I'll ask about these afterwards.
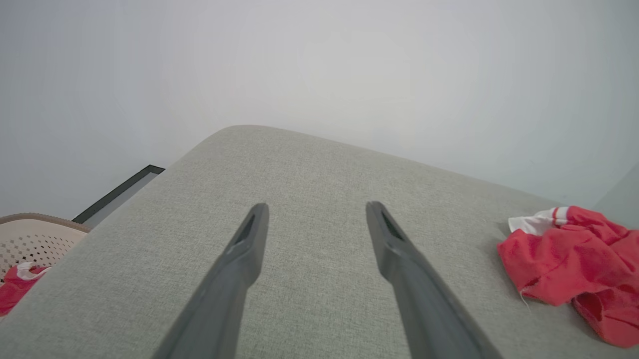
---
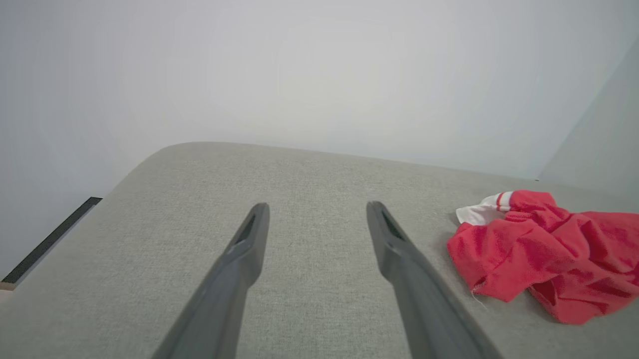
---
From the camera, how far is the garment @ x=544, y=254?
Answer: Roughly 21.4cm
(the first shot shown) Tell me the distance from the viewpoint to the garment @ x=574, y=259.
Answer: Roughly 21.9cm
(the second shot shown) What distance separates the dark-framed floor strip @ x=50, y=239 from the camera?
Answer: Roughly 65.2cm
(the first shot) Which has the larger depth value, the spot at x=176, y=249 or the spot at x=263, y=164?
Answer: The spot at x=263, y=164
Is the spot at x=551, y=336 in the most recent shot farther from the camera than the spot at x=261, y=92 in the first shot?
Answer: Nope
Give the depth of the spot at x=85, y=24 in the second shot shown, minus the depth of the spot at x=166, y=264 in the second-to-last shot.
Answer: 26.0cm
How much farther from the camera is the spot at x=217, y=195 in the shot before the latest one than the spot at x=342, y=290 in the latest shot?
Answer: 7.0cm
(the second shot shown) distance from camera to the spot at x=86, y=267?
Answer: Roughly 23.0cm
